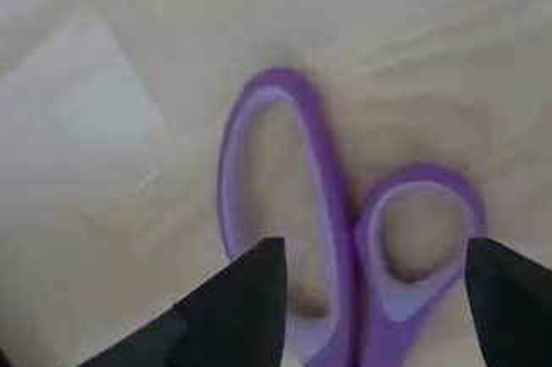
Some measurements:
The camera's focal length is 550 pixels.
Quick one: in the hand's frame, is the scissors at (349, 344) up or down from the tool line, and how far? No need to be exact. down: 0.05 m
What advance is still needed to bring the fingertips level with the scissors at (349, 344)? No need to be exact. 0.04 m
